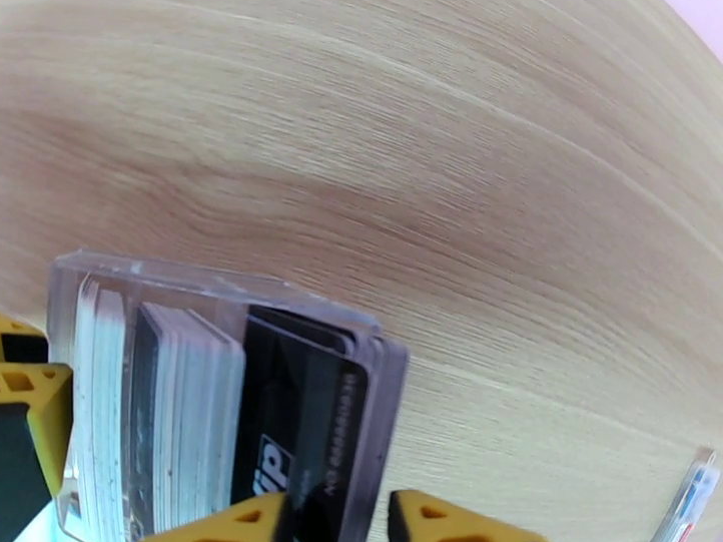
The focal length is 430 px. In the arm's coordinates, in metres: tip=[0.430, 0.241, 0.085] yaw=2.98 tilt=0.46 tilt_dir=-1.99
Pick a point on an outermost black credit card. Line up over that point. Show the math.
Outermost black credit card: at (297, 426)
Spot straight below the gripper: (344, 509)
Offset right in the image ≈ -0.010 m
Offset up in the image ≈ 0.021 m
Image right, in the arm's axes = (cos(yaw), sin(yaw)) = (cos(2.98), sin(2.98)) = (-0.987, 0.161)
Image up, in the arm's axes = (-sin(yaw), cos(yaw)) = (-0.161, -0.987)
Move = offset right * image right + offset up * image up = -0.010 * (-0.987, 0.161) + 0.021 * (-0.161, -0.987) = (0.006, -0.022) m
Goal = tip + move = (0.430, 0.241) + (0.006, -0.022) = (0.436, 0.219) m
Distance to move = sqrt(0.006^2 + (-0.022)^2) = 0.023 m
Lined up before moving (within 0.02 m)? 0.023 >= 0.02, so no
